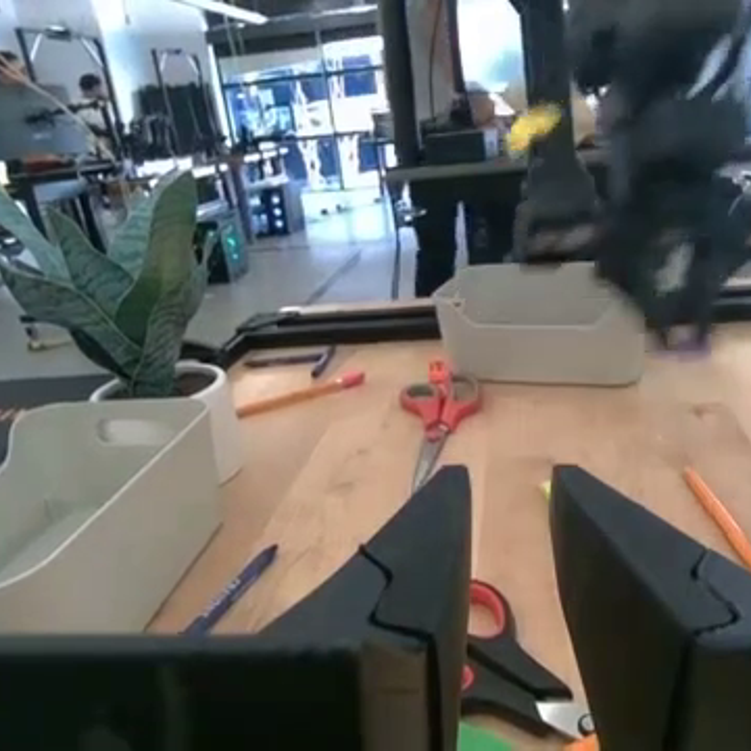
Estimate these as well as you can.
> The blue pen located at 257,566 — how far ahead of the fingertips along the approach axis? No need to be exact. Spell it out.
Twenty-four centimetres
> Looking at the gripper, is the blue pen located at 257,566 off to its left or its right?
Left
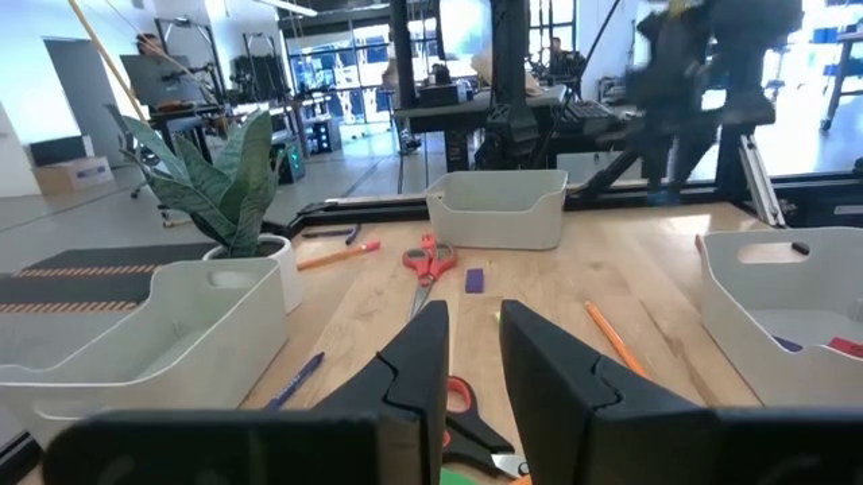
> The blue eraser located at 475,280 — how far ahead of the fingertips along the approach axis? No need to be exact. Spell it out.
Thirty-eight centimetres
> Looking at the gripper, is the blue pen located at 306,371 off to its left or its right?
Left
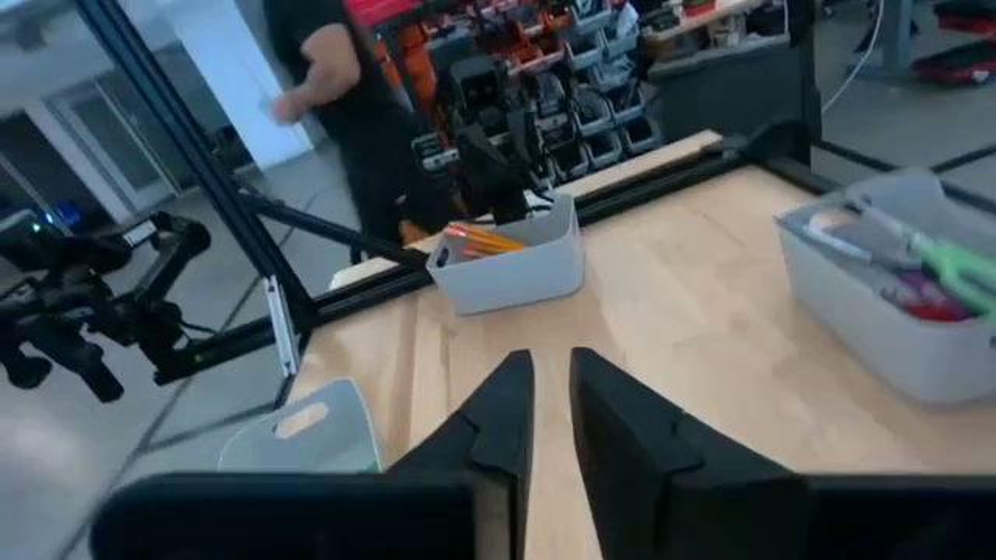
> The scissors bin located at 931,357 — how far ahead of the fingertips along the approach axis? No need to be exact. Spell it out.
Nineteen centimetres
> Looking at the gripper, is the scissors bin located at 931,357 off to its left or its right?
Right
